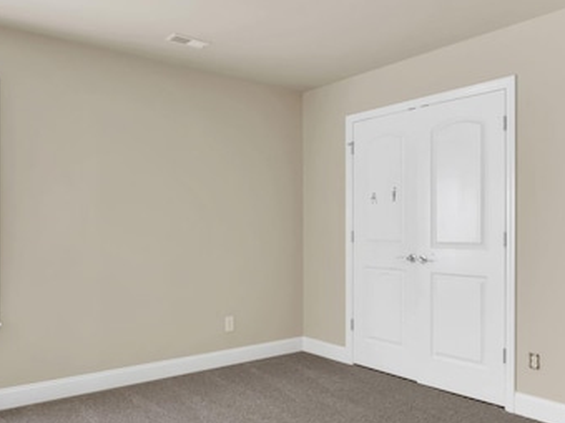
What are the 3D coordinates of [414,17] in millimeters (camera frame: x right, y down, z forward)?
(803, -1210, 3378)

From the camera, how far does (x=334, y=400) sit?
3607 mm

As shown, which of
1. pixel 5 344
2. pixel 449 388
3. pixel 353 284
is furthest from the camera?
pixel 353 284

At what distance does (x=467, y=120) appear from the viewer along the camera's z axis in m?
3.85

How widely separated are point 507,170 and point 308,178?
6.18 ft

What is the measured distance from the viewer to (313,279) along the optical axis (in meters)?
4.97

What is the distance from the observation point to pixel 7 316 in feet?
10.4

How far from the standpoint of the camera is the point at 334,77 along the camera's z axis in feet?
15.2

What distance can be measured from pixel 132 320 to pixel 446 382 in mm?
2377

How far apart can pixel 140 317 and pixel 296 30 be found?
2388mm

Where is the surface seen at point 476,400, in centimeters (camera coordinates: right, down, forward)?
(131, 131, 370)

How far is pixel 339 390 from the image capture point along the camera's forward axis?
3.83 m

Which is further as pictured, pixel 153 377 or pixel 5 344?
pixel 153 377

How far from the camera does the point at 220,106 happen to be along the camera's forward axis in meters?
4.46

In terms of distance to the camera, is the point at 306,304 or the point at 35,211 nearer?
the point at 35,211

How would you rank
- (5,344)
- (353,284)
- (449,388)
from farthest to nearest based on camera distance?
(353,284) > (449,388) > (5,344)

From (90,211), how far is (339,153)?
2.28m

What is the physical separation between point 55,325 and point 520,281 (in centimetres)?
313

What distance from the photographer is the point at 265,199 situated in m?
4.78

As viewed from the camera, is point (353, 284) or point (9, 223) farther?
point (353, 284)

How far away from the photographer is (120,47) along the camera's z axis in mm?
3673

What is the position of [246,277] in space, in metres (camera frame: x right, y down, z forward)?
(-0.34, 0.60, 4.61)

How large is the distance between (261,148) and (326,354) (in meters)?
1.99
